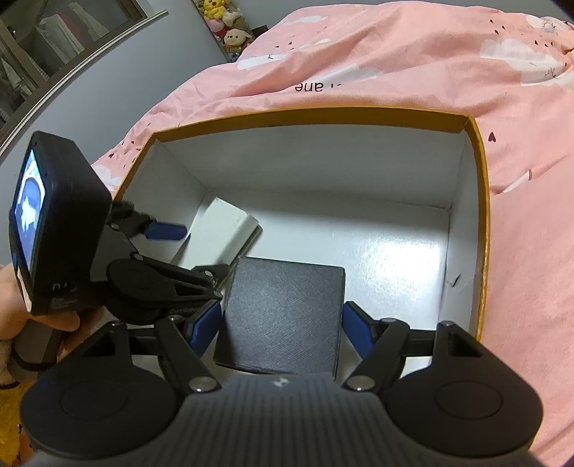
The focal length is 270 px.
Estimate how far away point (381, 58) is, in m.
0.324
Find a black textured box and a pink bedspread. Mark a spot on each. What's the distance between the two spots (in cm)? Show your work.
Black textured box: pixel (287, 316), depth ≈ 13.3 cm
Pink bedspread: pixel (412, 60), depth ≈ 30.3 cm
Offset in the image plane ≈ 36.8 cm
Depth offset = 30.3 − 13.3 = 17.0 cm
Total distance = √(offset in the image plane² + depth offset²) = √(36.8² + 17.0²) = 40.5 cm
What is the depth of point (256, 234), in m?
0.281
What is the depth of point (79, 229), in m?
0.088
